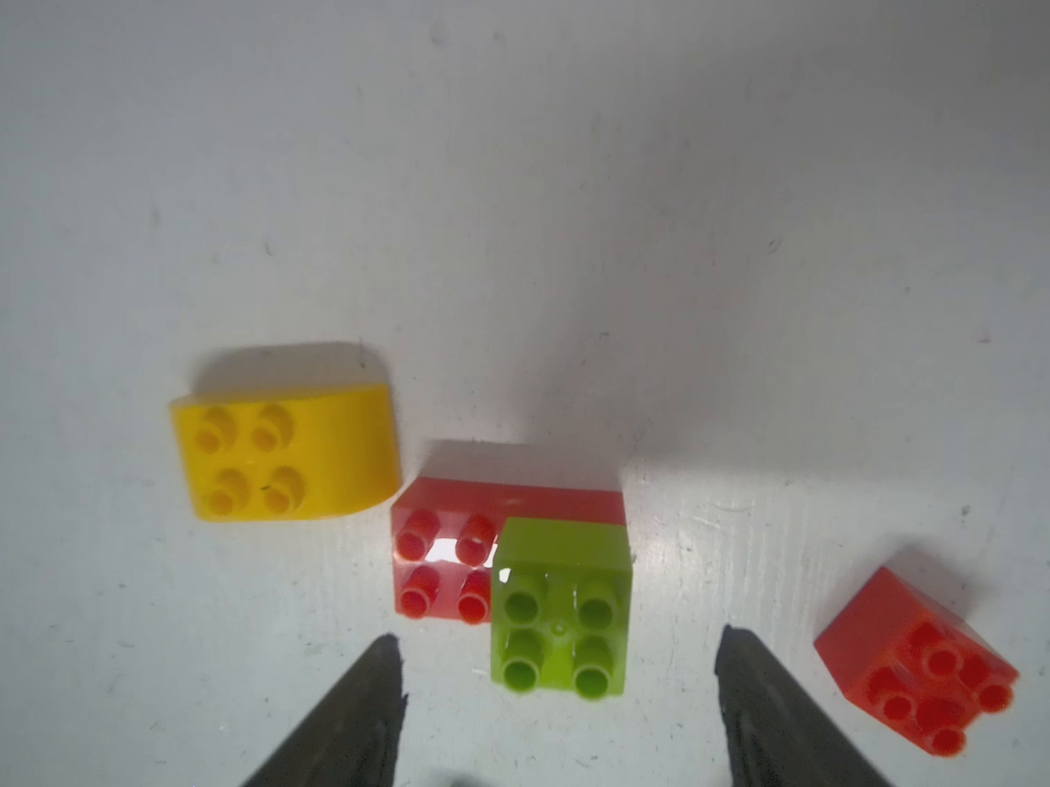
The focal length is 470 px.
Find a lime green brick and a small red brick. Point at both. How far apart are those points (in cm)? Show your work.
Lime green brick: pixel (561, 607), depth ≈ 10.8 cm
Small red brick: pixel (914, 676), depth ≈ 12.5 cm
Gap across the image ≈ 10.0 cm
Depth gap = 12.5 - 10.8 = 1.7 cm
Distance = √(gap across the image² + depth gap²) = √(10.0² + 1.7²) = 10.1 cm
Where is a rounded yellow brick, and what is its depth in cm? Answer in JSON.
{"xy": [283, 452], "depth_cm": 12.5}
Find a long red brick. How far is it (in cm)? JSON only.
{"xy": [446, 559], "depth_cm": 12.7}
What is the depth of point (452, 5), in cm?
11.4
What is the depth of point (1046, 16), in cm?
10.4
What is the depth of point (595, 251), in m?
0.12
